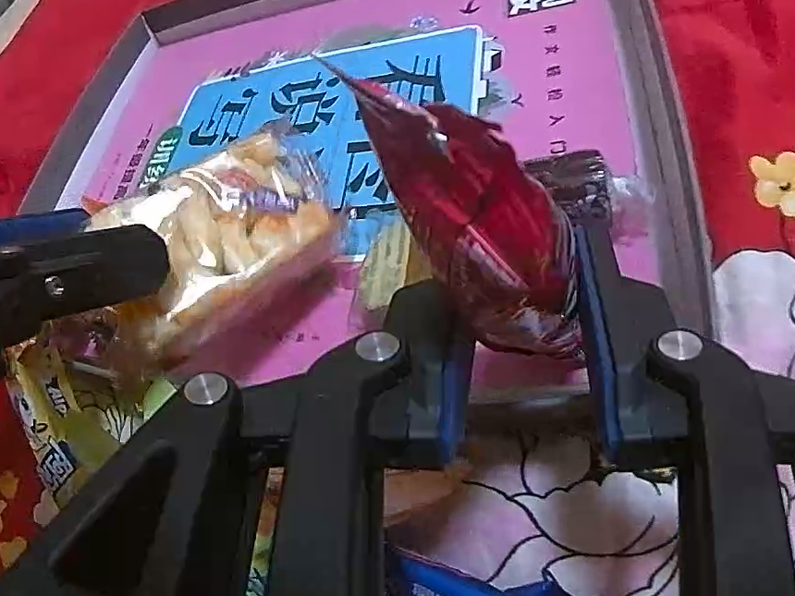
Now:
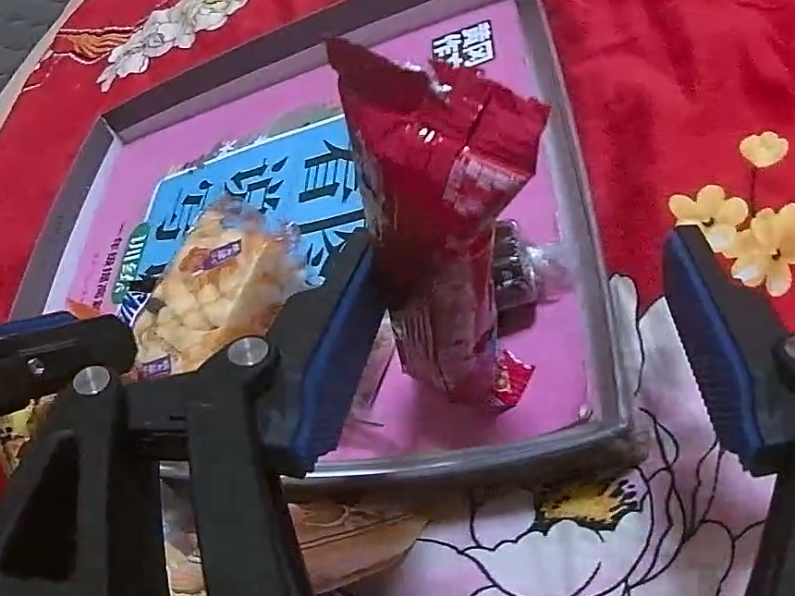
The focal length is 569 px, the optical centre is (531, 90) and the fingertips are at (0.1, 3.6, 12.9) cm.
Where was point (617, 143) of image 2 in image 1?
[695, 99]
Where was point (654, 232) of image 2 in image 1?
[730, 189]
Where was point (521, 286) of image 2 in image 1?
[603, 216]
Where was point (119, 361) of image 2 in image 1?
[150, 278]
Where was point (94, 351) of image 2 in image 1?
[122, 268]
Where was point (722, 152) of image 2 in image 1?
out of view
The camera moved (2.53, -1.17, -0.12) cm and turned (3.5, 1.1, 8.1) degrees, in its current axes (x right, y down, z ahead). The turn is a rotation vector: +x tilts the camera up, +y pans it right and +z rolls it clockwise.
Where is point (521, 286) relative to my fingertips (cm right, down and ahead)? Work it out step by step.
In image 1: (603, 216)
Lens distortion: small
Without the rotation = (603, 216) rotated by (-3.5, -1.1, -8.1) degrees = (613, 242)
Disparity in x = 613 - 521 = 92 px
Pixels from centre = 613 - 531 = 82 px
Depth = (focal length · move right - pixels from centre · move ahead) / disparity = (569 · 2.53 - 82 · (-0.12)) / 92 = (1439.57 - (-9.84)) / 92 = 1449.41 / 92 = 15.8 cm
Right of the camera ≈ -0.3 cm
Down from the camera ≈ 5.7 cm
From the fingertips = (right, down, depth) - fingertips = (-0.3, 5.7, 15.8) - (0.1, 3.6, 12.9) = (-0.4, 2.1, 2.9) cm
Would closing now pinch that exact spot? no
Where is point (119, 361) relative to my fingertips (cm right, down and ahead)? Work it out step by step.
In image 1: (150, 278)
Lens distortion: too large to triangulate
Depth by eye ≈ 12.2 cm
Right of the camera ≈ -12.3 cm
Down from the camera ≈ 8.1 cm
From the fingertips = (right, down, depth) - fingertips = (-12.3, 8.1, 12.2) - (0.1, 3.6, 12.9) = (-12.4, 4.5, -0.7) cm
Would closing now pinch that exact spot? no
